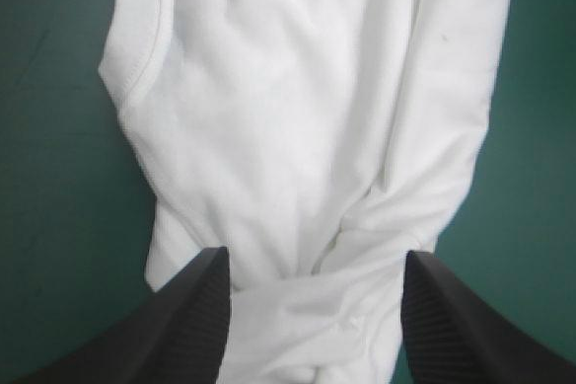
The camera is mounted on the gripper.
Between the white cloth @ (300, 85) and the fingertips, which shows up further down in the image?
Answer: the fingertips
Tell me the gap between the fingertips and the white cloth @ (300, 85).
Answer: 0.166 m
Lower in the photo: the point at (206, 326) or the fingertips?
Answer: the point at (206, 326)
